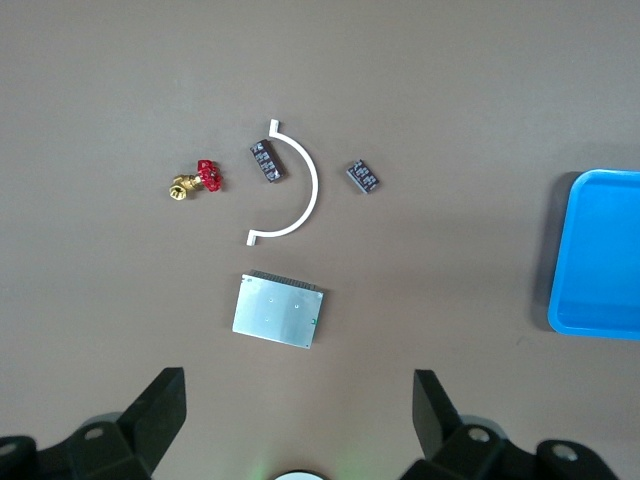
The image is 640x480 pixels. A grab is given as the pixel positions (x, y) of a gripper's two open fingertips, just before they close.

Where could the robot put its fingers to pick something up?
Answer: [[255, 168], [281, 154]]

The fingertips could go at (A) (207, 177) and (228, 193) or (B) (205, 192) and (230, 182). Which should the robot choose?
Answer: B

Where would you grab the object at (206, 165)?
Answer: [[207, 154], [218, 196]]

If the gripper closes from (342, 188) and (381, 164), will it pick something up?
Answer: Yes

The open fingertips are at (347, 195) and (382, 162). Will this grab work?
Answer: Yes

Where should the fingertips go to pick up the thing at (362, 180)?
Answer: [[350, 187], [374, 166]]

